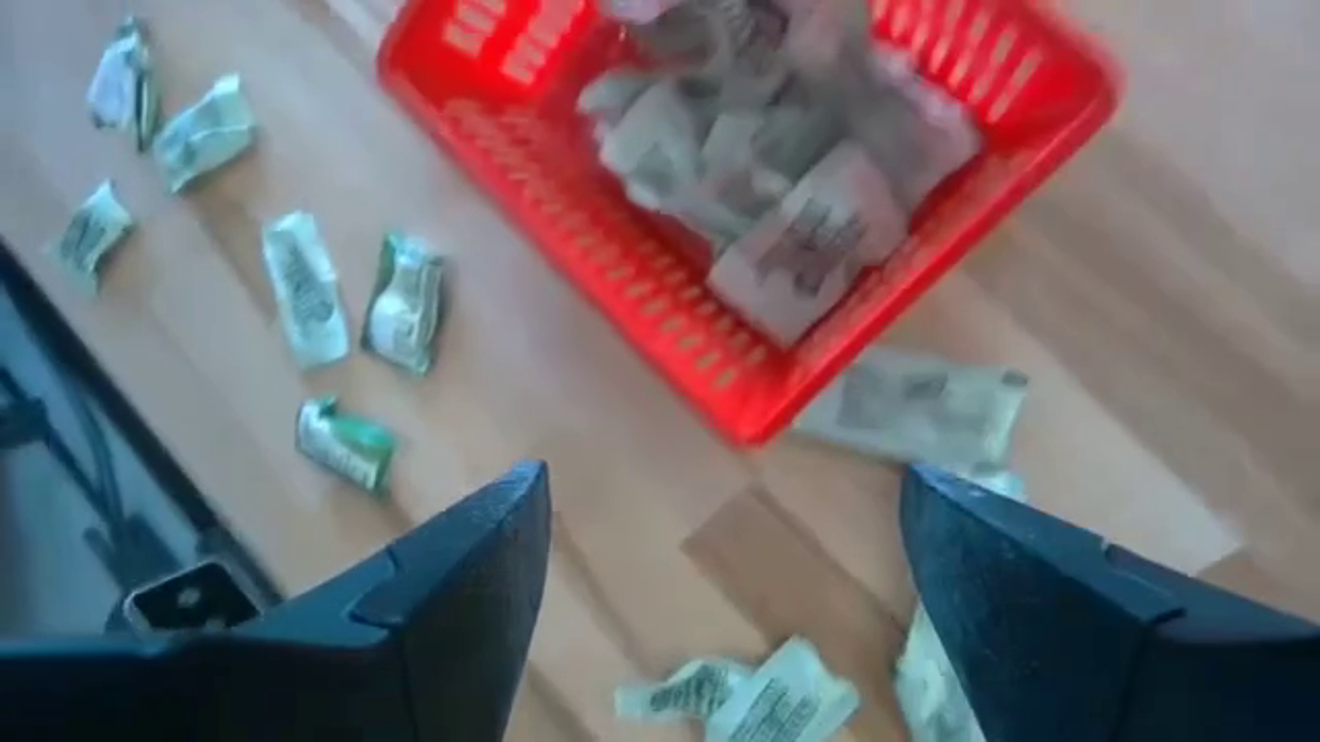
Depth check: which is nearer the camera, the red basket at column 487, row 60 or the white packet at column 300, row 268? Format: JSON

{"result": "red basket"}

real length of the white packet at column 300, row 268? Give it in centimetres. Format: JSON

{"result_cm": 6.3}

